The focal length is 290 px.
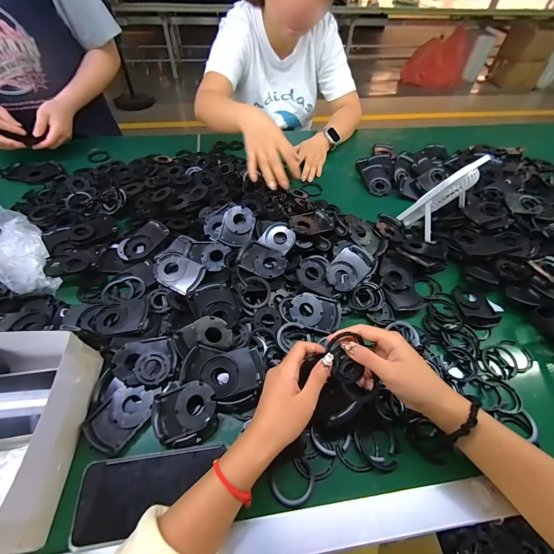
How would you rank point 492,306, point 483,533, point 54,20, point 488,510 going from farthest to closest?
point 483,533
point 54,20
point 492,306
point 488,510

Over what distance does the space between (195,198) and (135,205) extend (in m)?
0.14

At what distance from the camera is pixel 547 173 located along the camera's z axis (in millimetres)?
750

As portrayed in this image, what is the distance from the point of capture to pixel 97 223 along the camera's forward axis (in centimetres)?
56.8

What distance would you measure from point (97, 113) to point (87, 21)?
197 millimetres

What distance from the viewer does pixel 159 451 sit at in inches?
13.69

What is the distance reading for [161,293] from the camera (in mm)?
471

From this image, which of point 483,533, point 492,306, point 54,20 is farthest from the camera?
point 483,533

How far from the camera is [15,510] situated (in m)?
0.26

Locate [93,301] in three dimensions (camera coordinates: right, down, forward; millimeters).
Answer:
(-292, 39, 464)

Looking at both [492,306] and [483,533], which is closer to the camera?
[492,306]

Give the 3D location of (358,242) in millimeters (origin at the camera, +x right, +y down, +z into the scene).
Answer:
(148, -62, 528)

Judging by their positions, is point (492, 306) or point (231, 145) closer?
point (492, 306)

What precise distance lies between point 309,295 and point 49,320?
386mm

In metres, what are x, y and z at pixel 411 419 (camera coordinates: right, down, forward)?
(0.173, 0.184, 0.376)

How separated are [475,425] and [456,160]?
2.210 feet

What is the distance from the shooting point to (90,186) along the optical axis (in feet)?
2.11

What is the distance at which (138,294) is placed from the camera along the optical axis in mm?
477

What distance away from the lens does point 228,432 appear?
376mm

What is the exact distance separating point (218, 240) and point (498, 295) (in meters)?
0.50

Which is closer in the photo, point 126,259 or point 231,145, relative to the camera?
point 126,259

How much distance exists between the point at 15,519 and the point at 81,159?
73.1cm

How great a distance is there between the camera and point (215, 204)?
0.57 metres
